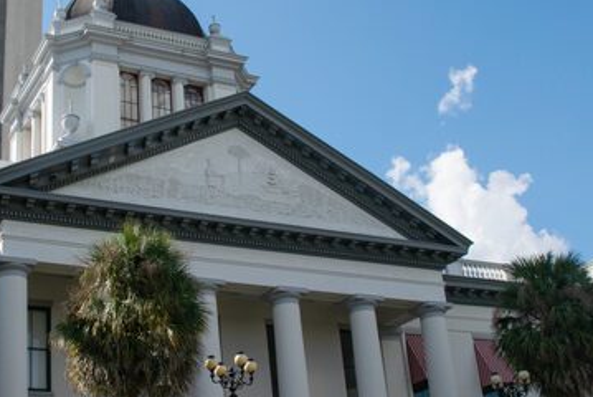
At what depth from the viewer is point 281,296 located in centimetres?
2978

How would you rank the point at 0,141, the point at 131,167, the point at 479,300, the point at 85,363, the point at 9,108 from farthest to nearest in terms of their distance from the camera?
the point at 0,141
the point at 9,108
the point at 479,300
the point at 131,167
the point at 85,363

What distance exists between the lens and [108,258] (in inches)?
788

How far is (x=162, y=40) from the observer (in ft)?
133

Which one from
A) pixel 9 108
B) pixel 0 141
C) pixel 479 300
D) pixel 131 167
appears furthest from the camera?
pixel 0 141

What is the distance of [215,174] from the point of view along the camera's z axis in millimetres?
29982

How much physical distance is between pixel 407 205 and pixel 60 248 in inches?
453

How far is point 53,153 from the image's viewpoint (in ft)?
87.9

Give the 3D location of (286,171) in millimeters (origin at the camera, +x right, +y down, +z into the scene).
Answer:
(-318, -850, 31455)

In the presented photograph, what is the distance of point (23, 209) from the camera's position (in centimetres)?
2630

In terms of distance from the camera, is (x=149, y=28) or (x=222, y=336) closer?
(x=222, y=336)

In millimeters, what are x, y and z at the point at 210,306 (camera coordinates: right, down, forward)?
(-2380, 2998, 27789)

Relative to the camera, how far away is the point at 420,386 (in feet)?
114

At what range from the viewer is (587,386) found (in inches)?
1187

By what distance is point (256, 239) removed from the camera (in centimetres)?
2976

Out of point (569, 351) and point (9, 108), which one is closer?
point (569, 351)

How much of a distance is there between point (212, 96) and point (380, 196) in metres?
10.9

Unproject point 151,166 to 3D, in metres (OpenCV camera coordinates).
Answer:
(-4.23, -0.94, 29.05)

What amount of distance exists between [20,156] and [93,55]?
7.21 m

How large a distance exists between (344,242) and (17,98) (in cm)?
1928

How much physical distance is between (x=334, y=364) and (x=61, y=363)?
30.9 feet

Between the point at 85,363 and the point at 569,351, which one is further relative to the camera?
the point at 569,351

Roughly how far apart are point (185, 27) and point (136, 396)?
83.1ft
